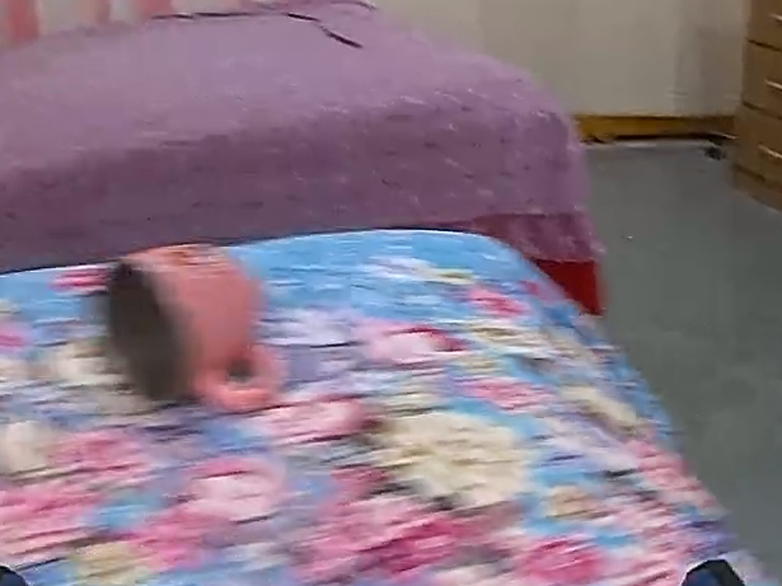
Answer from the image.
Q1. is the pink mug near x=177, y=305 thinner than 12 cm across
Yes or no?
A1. yes

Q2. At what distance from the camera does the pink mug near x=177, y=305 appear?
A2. Somewhere near 36.9 cm.

